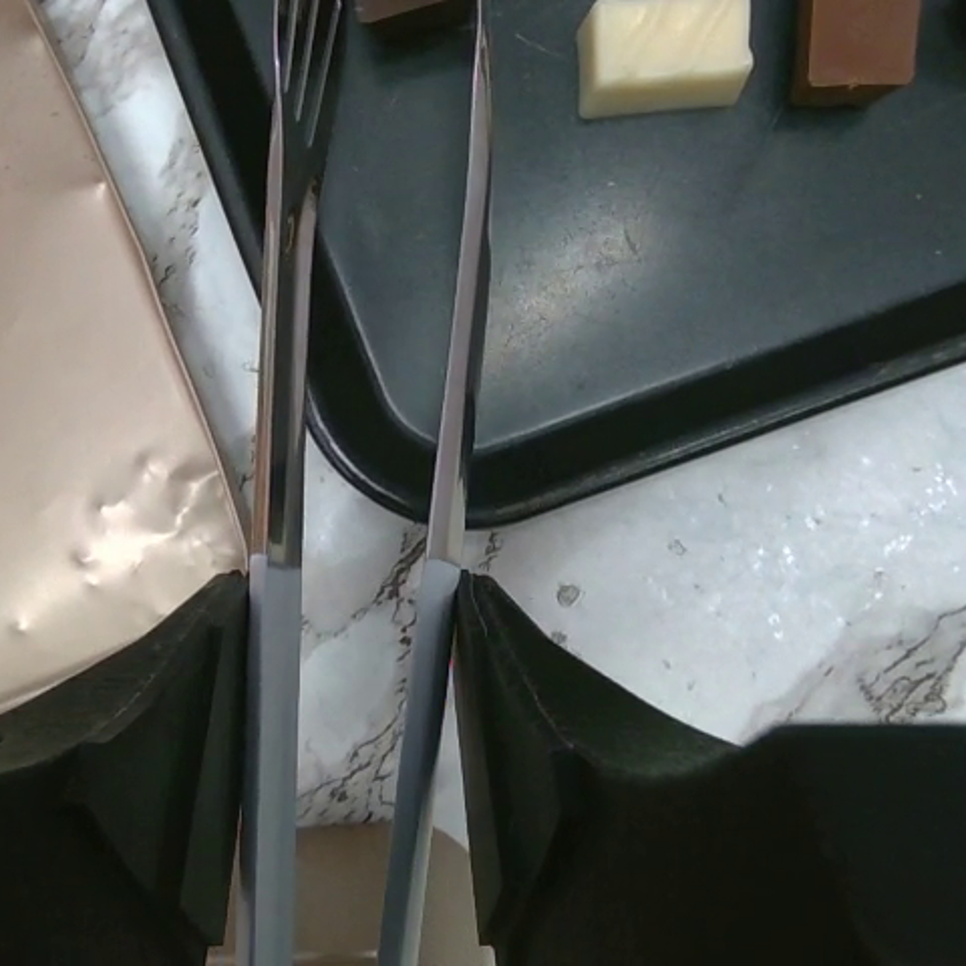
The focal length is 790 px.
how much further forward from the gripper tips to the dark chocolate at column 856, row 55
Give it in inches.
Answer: 3.7
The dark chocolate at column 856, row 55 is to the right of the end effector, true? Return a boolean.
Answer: True
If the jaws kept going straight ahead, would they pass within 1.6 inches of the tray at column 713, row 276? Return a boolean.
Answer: False
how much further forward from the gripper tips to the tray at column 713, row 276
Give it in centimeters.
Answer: 7.6
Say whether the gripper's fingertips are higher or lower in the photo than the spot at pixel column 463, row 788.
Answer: Higher
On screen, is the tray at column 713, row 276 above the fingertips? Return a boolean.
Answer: True
